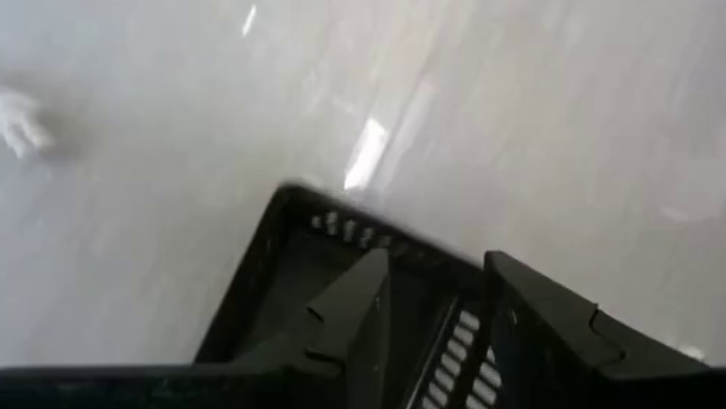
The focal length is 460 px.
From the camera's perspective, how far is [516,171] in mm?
219

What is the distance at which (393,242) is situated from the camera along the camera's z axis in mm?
159

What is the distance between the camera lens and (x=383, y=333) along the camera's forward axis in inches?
3.33

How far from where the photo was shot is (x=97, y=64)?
176 millimetres

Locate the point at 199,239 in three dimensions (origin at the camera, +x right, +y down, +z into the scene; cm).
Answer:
(-6.5, 1.4, 18.9)

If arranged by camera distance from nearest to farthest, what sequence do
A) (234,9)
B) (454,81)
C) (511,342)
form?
(511,342) < (234,9) < (454,81)

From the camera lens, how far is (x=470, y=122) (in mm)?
212

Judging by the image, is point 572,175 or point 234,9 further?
point 572,175

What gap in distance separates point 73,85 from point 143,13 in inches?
1.47

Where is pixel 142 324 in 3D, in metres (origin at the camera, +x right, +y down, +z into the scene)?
(-0.086, 0.047, 0.186)

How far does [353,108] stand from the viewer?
19.9 cm

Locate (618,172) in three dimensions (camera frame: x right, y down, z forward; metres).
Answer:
(0.136, -0.017, 0.233)

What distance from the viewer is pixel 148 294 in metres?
0.186

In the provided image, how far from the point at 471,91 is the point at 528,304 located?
15.3 centimetres

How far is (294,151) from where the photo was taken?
195mm

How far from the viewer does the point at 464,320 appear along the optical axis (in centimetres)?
20.3

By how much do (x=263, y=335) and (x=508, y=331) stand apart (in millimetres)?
132

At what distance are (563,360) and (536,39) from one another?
19.2 centimetres

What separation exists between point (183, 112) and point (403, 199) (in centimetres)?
9.7

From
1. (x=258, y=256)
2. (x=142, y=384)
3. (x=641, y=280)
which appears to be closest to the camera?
(x=142, y=384)

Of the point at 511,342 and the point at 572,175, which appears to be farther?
the point at 572,175

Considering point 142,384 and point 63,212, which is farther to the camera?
point 63,212
